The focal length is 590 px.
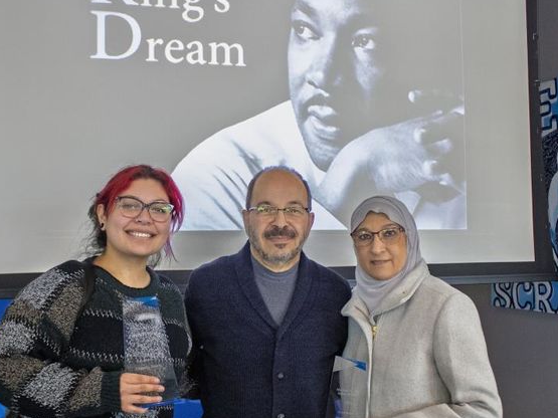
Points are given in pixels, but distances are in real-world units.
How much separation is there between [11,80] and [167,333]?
1.16 meters

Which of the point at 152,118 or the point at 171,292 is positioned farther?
the point at 152,118

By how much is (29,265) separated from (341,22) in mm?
1507

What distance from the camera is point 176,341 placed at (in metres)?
1.35

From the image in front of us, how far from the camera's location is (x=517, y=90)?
8.63 feet

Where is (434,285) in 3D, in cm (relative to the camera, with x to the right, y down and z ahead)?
(38, 19, 146)

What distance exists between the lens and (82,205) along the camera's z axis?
6.71 ft

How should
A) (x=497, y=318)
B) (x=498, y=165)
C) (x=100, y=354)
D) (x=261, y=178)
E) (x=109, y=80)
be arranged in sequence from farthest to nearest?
(x=497, y=318) → (x=498, y=165) → (x=109, y=80) → (x=261, y=178) → (x=100, y=354)

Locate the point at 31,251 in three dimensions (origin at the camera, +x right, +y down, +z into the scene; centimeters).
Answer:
(-84, 15, 199)

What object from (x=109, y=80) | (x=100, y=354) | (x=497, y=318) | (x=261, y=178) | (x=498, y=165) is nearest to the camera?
(x=100, y=354)

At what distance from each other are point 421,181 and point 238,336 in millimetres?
1198

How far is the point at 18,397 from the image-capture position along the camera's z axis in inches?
45.4

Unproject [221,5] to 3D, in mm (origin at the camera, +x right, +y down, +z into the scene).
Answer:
(-218, -772, 2242)

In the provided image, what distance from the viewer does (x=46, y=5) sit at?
6.60 feet

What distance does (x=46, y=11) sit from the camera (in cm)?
201

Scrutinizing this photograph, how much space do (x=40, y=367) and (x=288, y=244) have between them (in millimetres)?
733

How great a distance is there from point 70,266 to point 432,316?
0.83 m

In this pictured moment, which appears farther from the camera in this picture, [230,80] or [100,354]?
[230,80]

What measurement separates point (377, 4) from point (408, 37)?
0.19 meters

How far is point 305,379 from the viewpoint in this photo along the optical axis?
1.59 meters

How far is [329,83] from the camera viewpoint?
2.38 metres

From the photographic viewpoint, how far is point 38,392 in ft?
3.78

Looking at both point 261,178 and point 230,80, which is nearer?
point 261,178
